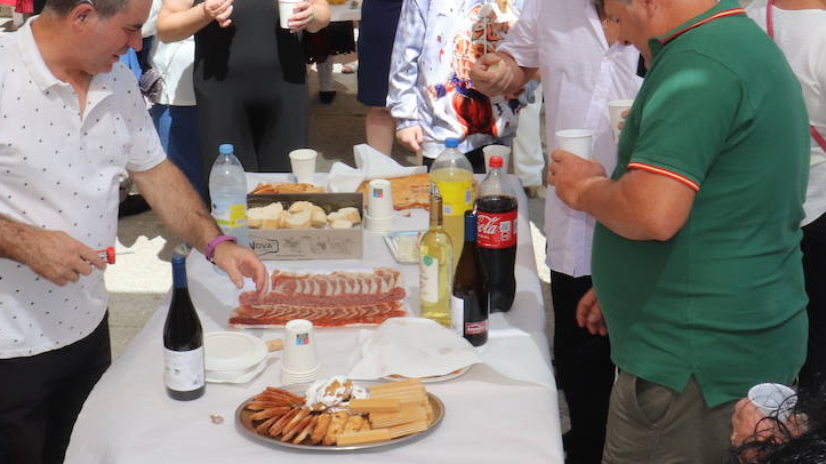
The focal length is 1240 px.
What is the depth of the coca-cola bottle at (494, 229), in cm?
297.7
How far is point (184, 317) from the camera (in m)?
2.61
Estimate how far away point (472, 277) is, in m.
2.85
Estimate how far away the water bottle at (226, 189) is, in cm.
352.9
